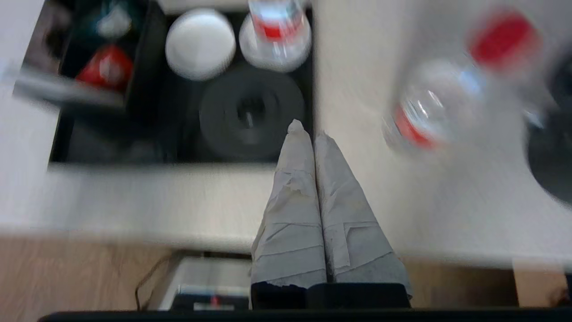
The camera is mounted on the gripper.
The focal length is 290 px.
**How far away does the point at [86, 188] sit from the point where this was shot?
A. 92.1 inches
B. 49.7 inches
C. 26.8 inches
D. 14.5 inches**
D

**What distance separates the point at [553, 39] from the camera?
A. 29.2 inches
B. 3.6 inches
C. 7.2 inches
D. 14.5 inches**
D

**What is the depth value of the point at [337, 120]?
A. 68.1 inches
B. 14.5 inches
C. 31.4 inches**
B

**distance from camera to the point at [425, 202]?
A. 13.3 inches
B. 27.4 inches**
A

**What's the range from the camera to the point at [324, 130]?
A. 6.8 inches
B. 9.9 inches
C. 14.4 inches**
C

**If I'm looking through this camera, how far away is the point at [43, 135]?
A. 59.1 inches
B. 116.1 inches
C. 15.3 inches
D. 30.1 inches**
C

**For the log: distance between the point at [43, 135] and the point at [337, 120]?
A. 8.6 inches
B. 15.8 inches**
B

